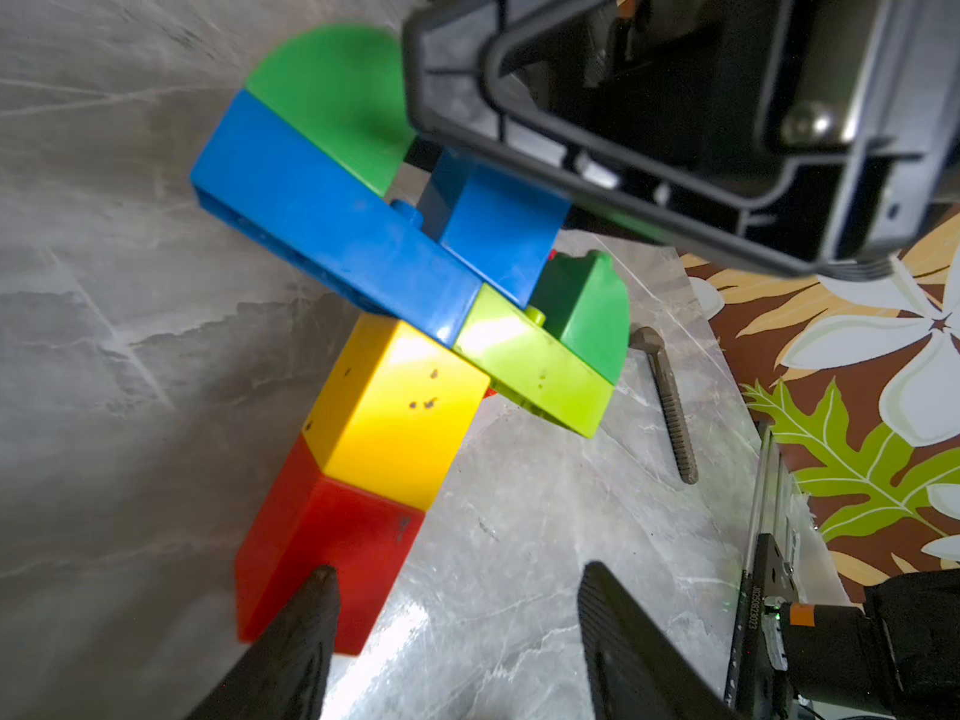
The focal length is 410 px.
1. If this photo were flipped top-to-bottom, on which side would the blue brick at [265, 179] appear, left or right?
left
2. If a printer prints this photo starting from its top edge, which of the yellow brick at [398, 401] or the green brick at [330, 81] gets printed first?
the green brick
